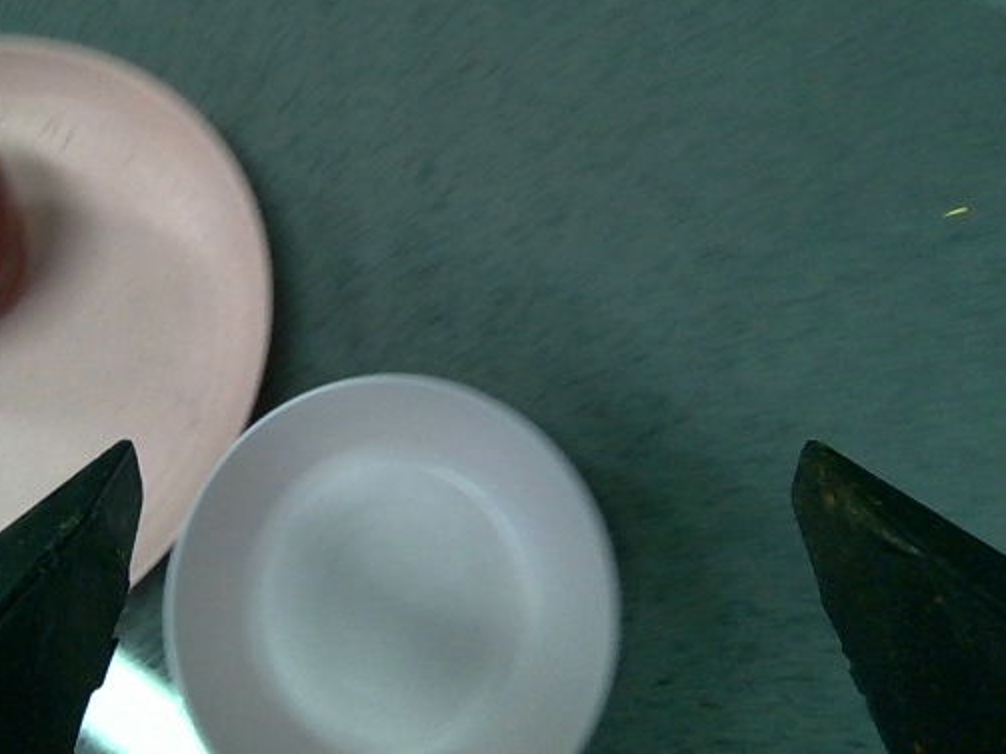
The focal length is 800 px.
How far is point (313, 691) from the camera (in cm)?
24.5
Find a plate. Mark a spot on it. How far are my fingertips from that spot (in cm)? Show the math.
Where the fingertips would meet: pixel (449, 462), depth ≈ 10.0 cm
Plate: pixel (393, 579), depth ≈ 25.8 cm
Forward = object depth - fingertip depth = 25.8 - 10.0 = 15.8 cm
Right of the fingertips ≈ -0.6 cm
Down from the fingertips ≈ 7.4 cm
Total distance = √(forward² + right² + down²) = √(15.8² + (-0.6)² + 7.4²) = 17.5 cm
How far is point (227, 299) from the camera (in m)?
0.289
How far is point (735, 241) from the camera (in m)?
0.305
